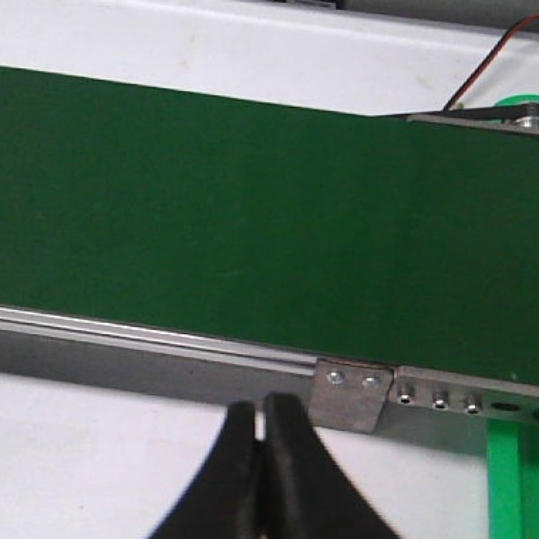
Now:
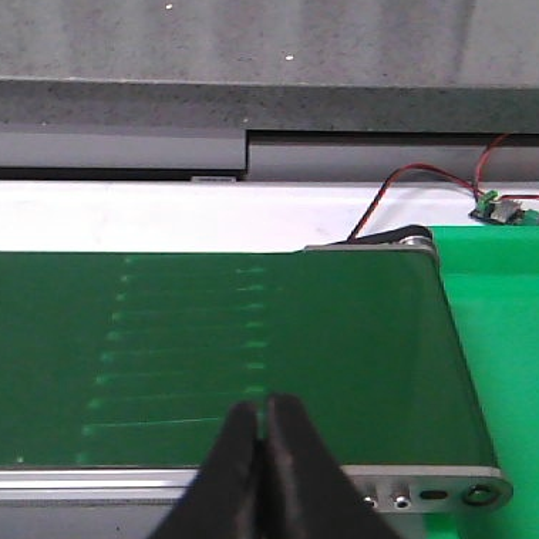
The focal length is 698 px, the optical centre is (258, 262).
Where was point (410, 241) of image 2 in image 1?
[527, 122]
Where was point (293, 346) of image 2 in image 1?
[383, 230]
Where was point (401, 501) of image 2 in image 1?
[472, 408]
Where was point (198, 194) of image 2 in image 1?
[293, 21]
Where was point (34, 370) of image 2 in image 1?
[119, 221]
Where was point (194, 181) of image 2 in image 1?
[289, 3]
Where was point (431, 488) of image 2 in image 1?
[504, 401]
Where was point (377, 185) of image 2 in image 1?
[495, 33]
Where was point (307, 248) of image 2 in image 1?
[412, 116]
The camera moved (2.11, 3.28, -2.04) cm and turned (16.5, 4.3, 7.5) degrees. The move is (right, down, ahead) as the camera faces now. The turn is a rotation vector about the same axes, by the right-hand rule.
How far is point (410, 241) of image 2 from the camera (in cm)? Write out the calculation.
Match in image 1: (527, 122)
Lens distortion: small
Without the rotation = (527, 122) rotated by (-16.5, -4.3, -7.5) degrees = (457, 296)
Parallax in y = 296 - 241 = 55 px
Pixels from centre = 296 - 262 = 34 px
Depth = (focal length · move down - pixels from centre · move ahead) / parallax = (698 · 3.28 - 34 · (-2.04)) / 55 = (2289.44 - (-69.36)) / 55 = 2358.8 / 55 = 42.9 cm
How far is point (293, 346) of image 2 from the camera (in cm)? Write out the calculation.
Match in image 1: (383, 230)
Lens distortion: small
Without the rotation = (383, 230) rotated by (-16.5, -4.3, -7.5) degrees = (340, 420)
Parallax in y = 420 - 346 = 74 px
Pixels from centre = 420 - 262 = 158 px
Depth = (focal length · move down - pixels from centre · move ahead) / parallax = (698 · 3.28 - 158 · (-2.04)) / 74 = (2289.44 - (-322.32)) / 74 = 2611.76 / 74 = 35.3 cm
